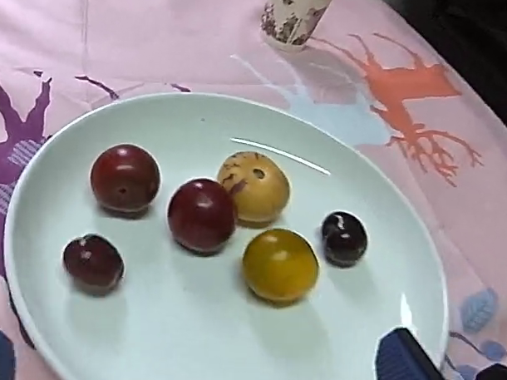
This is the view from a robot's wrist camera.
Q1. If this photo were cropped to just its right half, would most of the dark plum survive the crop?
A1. no

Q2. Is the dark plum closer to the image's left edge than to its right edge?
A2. yes

